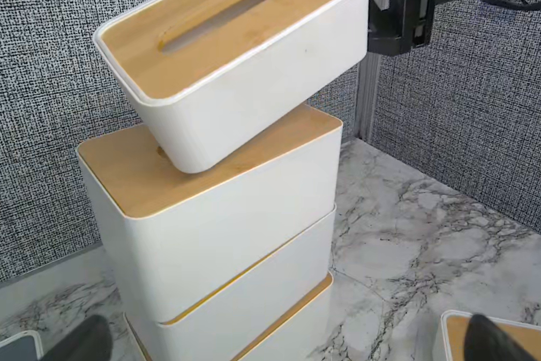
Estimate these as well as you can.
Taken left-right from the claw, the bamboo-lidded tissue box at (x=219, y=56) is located 3.5 cm left.
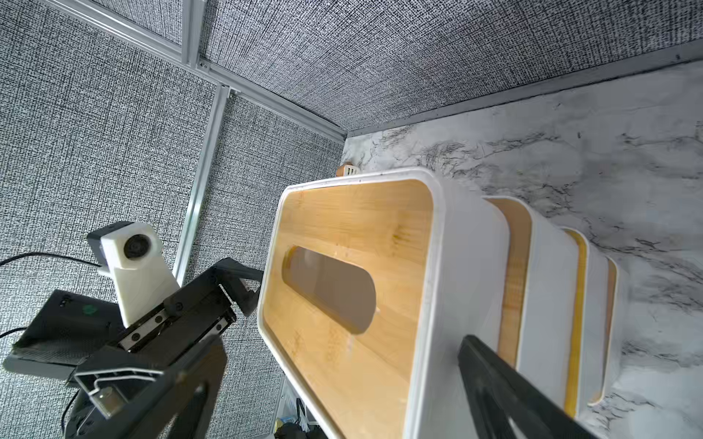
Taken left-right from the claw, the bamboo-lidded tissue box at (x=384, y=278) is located 1.9 cm right.
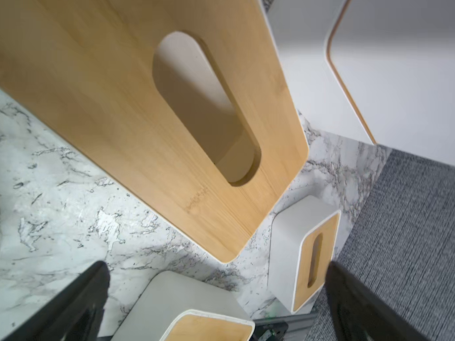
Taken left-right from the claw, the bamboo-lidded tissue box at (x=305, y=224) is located 15.5 cm right.
